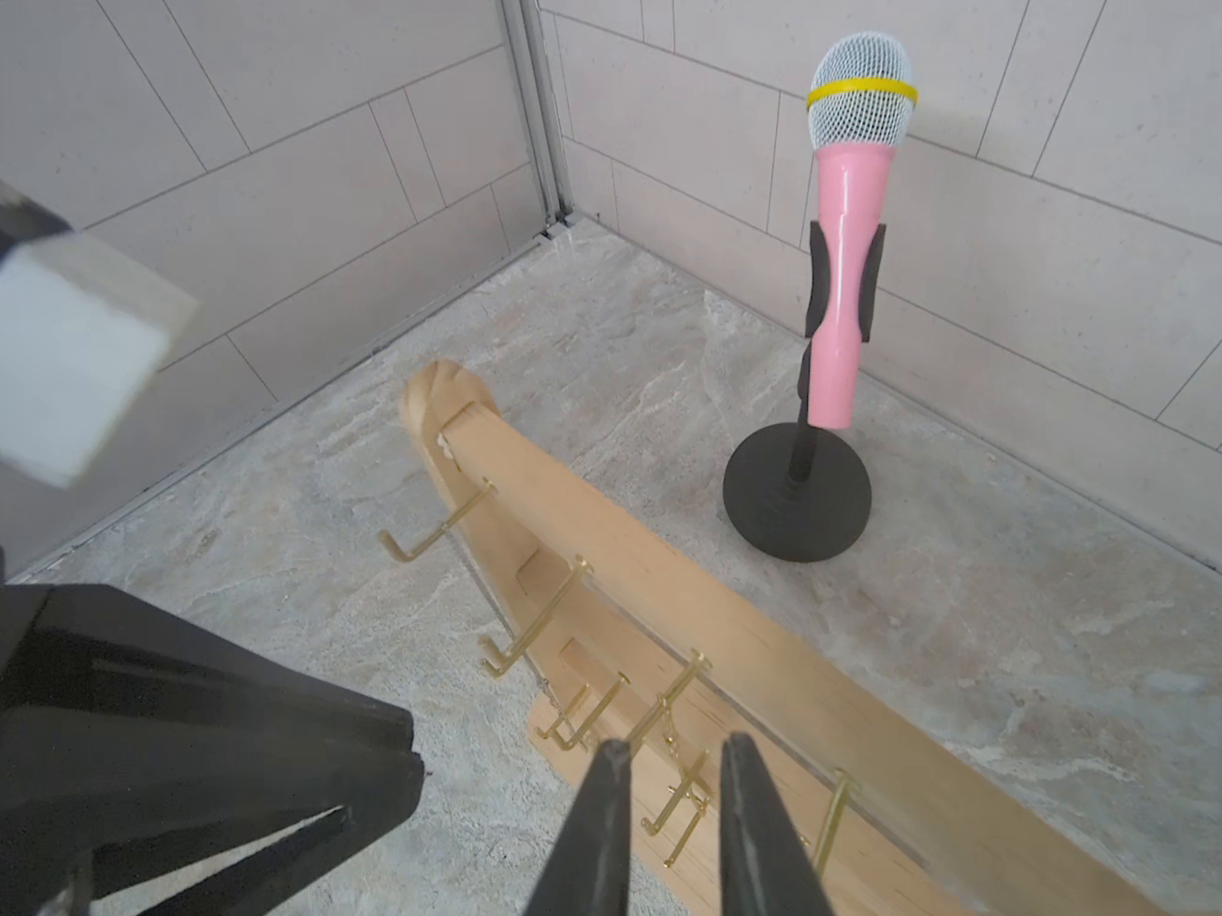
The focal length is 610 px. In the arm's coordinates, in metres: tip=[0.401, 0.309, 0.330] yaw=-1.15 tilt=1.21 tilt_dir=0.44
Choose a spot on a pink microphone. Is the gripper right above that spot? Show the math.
Pink microphone: pixel (864, 94)
Where the gripper would land: below the image
Gap right in the image ≈ 0.085 m
Gap up in the image ≈ 0.264 m
Image right, in the arm's axes = (cos(yaw), sin(yaw)) = (cos(-1.15), sin(-1.15)) = (0.408, -0.913)
Image up, in the arm's axes = (-sin(yaw), cos(yaw)) = (0.913, 0.408)
Move = gap right · image right + gap up · image up = 0.085 · (0.408, -0.913) + 0.264 · (0.913, 0.408) = (0.276, 0.030) m
Goal = tip + move = (0.401, 0.309) + (0.276, 0.030) = (0.677, 0.339) m
Distance to move = √(0.276² + 0.030²) = 0.278 m
Lined up (within 0.02 m)? 0.278 ≥ 0.02, so no
